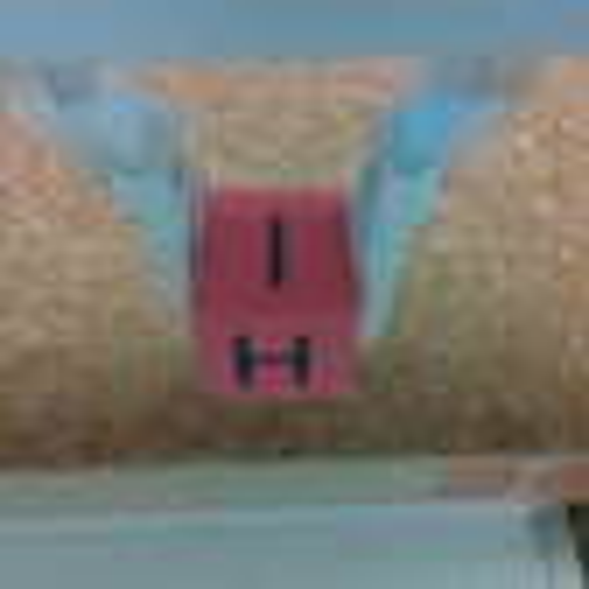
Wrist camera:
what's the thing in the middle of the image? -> It's a pinkish-red block with dark letters on its faces.
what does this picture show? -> A gripper holds a pinkish-red lettered block between its two fingers over a speckled tan surface.
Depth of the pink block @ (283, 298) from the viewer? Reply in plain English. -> The pink block @ (283, 298) lies at roughly 16 cm from the camera.
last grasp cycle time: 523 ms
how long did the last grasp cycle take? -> The last grasp cycle took 523 ms.
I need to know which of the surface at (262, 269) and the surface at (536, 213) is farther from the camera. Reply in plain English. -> Of the surface at (262, 269) and the surface at (536, 213), the one farther from the camera is the surface at (536, 213).
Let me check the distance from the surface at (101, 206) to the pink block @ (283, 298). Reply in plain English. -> The real-world distance between the surface at (101, 206) and the pink block @ (283, 298) is approximately 11 cm.
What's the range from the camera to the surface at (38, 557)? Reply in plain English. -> The camera sees the surface at (38, 557) at a depth of 29 cm.
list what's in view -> A pinkish-red block with letters on it, two pale gripper fingers, a speckled tan surface, and a pale strip with red markings.
